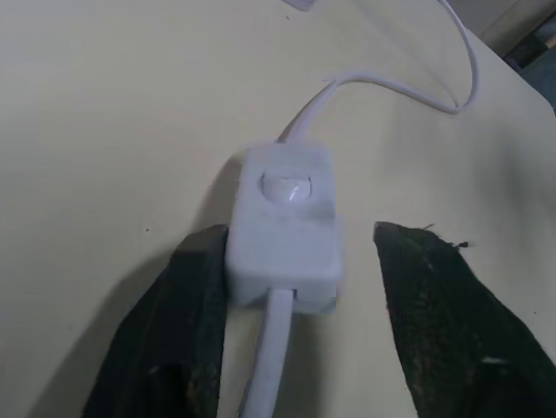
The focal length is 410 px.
Depth to point x=251, y=5, please.
(A) 0.11 m
(B) 0.06 m
(C) 0.03 m
(D) 0.21 m
D
In terms of distance to the camera, which is greater: point x=133, y=270 or point x=539, y=186?
(A) point x=539, y=186
(B) point x=133, y=270
A
distance camera point x=417, y=144
(A) 0.32 m
(B) 0.47 m
(C) 0.22 m
(D) 0.70 m
C
Please report the distance between the lens and point x=49, y=334.
(A) 0.08 m
(B) 0.22 m
(C) 0.13 m
(D) 0.37 m
A
Compared with point x=415, y=309, is point x=313, y=173 farther from the camera?
(A) Yes
(B) No
A
If you stretched a string from point x=415, y=309 straight to point x=417, y=144, how long would it be?
(A) 0.08 m
(B) 0.15 m
(C) 0.04 m
B
